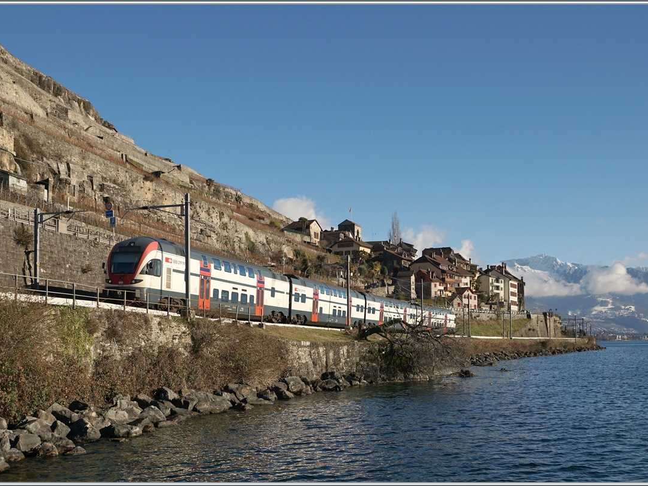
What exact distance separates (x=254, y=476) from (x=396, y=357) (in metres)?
26.6

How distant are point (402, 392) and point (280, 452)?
1722 cm

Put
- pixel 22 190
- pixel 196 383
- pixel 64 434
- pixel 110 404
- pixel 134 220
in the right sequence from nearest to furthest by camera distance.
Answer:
1. pixel 64 434
2. pixel 110 404
3. pixel 196 383
4. pixel 22 190
5. pixel 134 220

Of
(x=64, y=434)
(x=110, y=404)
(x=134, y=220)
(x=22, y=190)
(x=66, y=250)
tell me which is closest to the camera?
(x=64, y=434)

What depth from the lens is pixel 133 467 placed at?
642 inches

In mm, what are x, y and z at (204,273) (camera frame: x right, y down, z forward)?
(-7245, 1842, 34099)

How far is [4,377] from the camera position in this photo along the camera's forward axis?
61.3ft

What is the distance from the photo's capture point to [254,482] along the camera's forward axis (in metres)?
15.7

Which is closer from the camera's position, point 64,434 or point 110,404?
point 64,434

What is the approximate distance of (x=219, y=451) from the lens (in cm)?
1866

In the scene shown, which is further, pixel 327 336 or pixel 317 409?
pixel 327 336

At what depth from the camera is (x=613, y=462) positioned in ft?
64.9

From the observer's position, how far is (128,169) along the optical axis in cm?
7482

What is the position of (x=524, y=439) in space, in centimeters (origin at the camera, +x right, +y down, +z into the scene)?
(800, 783, 2282)

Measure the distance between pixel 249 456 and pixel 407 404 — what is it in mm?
13951

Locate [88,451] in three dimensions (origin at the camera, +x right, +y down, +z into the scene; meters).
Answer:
(-7.35, 6.53, 17.58)

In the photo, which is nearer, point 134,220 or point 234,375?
point 234,375

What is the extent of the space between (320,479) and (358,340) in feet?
94.9

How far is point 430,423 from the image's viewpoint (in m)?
25.3

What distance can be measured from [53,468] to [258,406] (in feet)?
41.7

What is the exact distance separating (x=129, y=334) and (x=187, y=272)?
6.47m

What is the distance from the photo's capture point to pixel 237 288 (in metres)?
37.4

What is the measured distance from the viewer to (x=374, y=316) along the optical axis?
6204 cm
